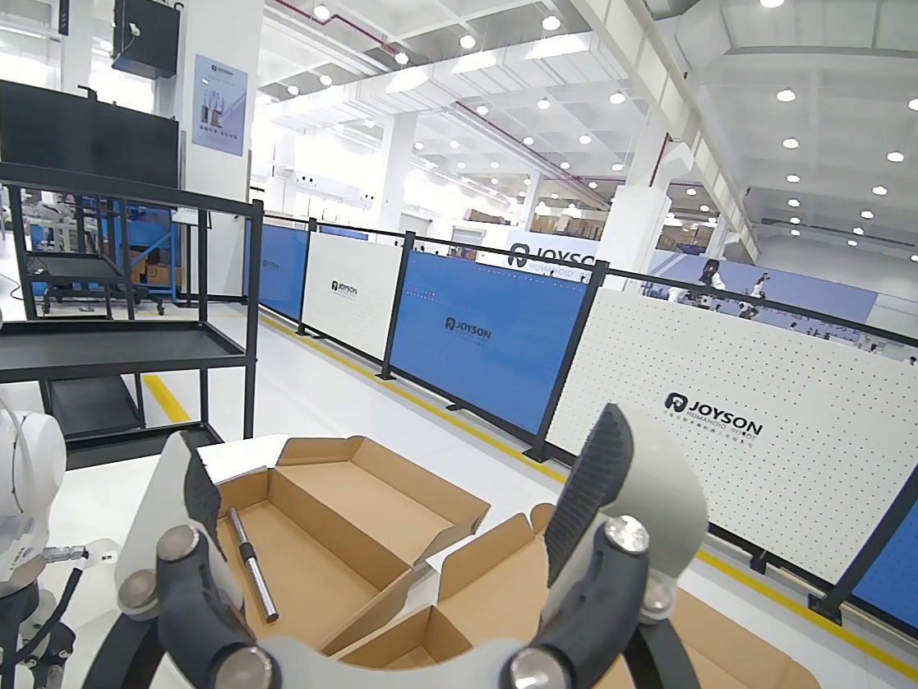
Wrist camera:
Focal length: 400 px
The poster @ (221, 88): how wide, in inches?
Around 13.0 inches across.
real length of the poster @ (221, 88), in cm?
I'd say 54.6 centimeters.
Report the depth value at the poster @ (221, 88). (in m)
The poster @ (221, 88) sits about 2.506 meters away.
